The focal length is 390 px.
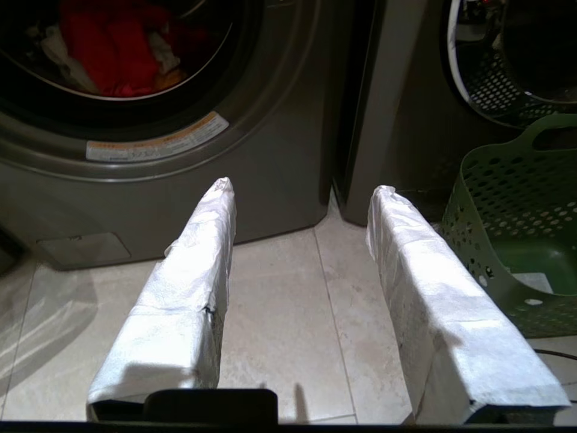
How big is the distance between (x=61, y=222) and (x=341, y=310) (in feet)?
1.899

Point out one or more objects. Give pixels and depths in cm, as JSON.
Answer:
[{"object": "laundry", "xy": [113, 50], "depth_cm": 69.7}]

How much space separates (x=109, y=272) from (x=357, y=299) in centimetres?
55.6

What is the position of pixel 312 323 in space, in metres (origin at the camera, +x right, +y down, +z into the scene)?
(0.049, 0.221, 0.809)

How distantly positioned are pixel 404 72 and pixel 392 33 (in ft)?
0.200

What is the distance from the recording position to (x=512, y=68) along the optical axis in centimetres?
58.1

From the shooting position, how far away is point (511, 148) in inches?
26.65

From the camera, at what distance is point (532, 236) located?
2.899 feet

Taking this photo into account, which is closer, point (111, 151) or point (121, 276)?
point (111, 151)

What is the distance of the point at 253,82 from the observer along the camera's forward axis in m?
0.592

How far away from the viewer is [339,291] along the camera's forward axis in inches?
33.35

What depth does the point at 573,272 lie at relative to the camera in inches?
33.90

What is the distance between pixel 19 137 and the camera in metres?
0.574

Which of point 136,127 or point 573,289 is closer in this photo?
point 136,127

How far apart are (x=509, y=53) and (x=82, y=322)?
0.904 m

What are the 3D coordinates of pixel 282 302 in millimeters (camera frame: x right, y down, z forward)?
(-15, 183, 834)

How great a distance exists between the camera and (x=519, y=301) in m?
0.568

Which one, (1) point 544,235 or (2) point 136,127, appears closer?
(2) point 136,127
